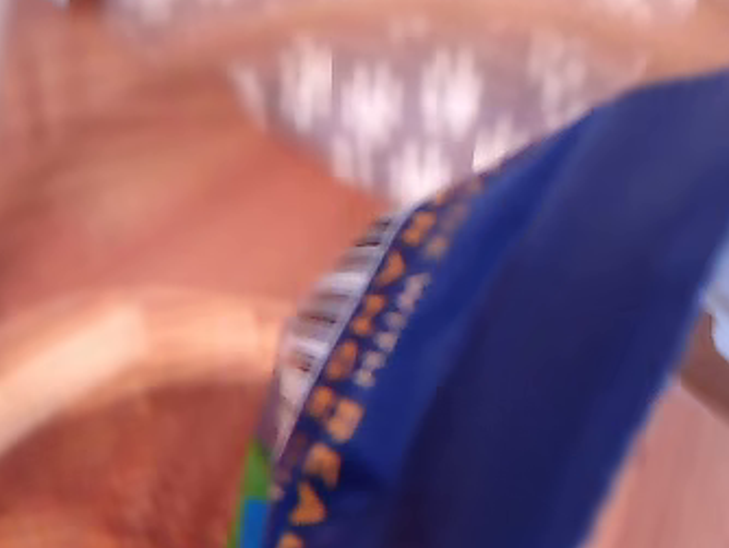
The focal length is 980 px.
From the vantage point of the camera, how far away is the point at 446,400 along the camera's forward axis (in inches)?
3.19

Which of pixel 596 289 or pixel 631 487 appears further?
pixel 631 487

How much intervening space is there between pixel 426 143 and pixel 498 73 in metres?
0.06

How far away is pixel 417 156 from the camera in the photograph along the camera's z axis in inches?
22.75

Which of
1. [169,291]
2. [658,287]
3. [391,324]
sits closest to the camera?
[658,287]

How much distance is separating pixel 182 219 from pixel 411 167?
0.492 feet

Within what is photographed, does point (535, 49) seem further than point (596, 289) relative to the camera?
Yes

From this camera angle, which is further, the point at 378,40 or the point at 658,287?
the point at 378,40

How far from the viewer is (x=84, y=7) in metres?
0.62

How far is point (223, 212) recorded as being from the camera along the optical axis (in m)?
0.52

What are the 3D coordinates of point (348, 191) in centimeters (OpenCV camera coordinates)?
(-1.0, -4.8, 57.8)

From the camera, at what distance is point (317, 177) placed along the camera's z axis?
22.66 inches

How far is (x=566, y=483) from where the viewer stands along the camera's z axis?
0.07m

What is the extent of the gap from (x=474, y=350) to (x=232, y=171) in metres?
0.48

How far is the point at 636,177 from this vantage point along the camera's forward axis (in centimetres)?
7.7

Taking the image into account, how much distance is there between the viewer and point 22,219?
0.45 meters

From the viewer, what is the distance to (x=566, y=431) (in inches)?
2.65

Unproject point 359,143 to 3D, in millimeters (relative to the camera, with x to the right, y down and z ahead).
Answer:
(-3, -76, 587)

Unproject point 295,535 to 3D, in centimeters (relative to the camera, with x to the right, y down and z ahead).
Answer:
(-0.6, 2.4, 9.0)

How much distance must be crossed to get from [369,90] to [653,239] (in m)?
0.51

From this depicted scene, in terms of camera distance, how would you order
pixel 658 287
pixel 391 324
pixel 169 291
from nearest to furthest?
pixel 658 287, pixel 391 324, pixel 169 291

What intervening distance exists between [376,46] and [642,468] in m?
0.27

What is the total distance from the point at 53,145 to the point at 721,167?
0.47 meters
